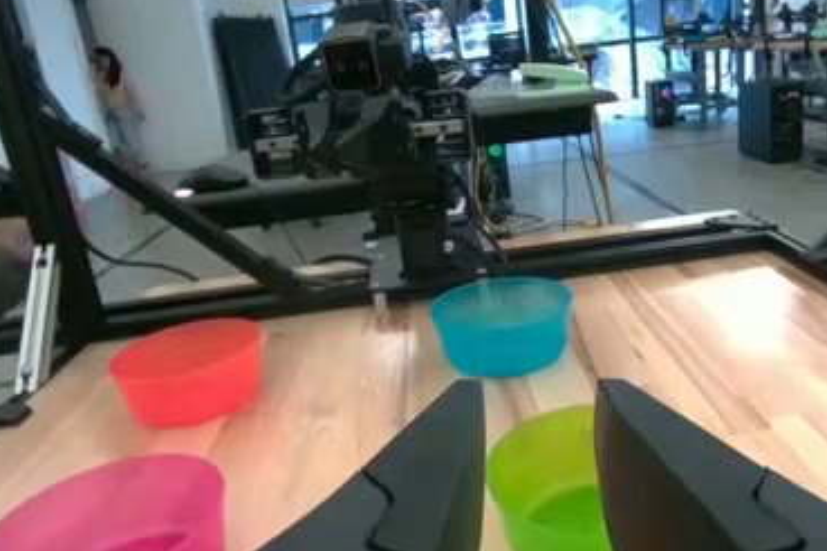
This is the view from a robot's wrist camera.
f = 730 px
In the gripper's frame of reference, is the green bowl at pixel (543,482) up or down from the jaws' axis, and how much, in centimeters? The gripper's vertical error to the green bowl at pixel (543,482), expressed in its own frame, is 20.0cm down.
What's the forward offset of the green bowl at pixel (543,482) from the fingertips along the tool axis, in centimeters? In the pointing direction, the distance still to close between the jaws and the green bowl at pixel (543,482) is 25.6cm.
